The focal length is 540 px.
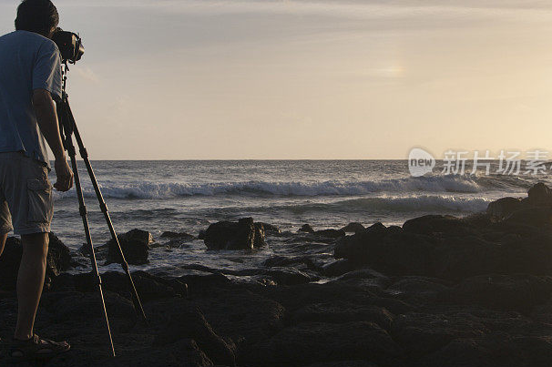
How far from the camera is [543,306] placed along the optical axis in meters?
4.85

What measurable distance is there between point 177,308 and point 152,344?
2.31 feet

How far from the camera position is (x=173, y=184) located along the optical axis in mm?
28904

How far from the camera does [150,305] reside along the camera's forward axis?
15.6ft

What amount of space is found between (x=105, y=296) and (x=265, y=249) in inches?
269

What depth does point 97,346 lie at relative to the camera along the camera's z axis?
358 cm

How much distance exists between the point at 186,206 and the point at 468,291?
1770 cm

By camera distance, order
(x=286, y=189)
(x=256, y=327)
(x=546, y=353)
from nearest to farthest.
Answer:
(x=546, y=353)
(x=256, y=327)
(x=286, y=189)

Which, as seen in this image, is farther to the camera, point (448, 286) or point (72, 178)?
point (448, 286)

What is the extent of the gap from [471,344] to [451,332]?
1.11 ft

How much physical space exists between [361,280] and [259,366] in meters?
3.37

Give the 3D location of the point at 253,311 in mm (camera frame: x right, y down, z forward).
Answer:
(-186, 1055, 4517)

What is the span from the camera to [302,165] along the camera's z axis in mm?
70824

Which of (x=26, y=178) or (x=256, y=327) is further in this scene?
(x=256, y=327)

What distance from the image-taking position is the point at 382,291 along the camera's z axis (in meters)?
5.67

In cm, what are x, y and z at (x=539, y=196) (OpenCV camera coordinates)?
(747, 35, 1594)

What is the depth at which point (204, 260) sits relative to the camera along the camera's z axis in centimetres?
964

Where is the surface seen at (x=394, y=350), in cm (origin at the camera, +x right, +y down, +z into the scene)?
(77, 109, 366)

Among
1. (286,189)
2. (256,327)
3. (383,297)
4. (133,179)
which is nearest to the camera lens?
(256,327)

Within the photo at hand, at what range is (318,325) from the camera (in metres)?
4.06

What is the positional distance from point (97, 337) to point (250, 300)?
1.42m

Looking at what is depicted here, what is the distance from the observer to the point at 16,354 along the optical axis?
302cm

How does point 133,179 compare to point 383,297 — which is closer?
point 383,297
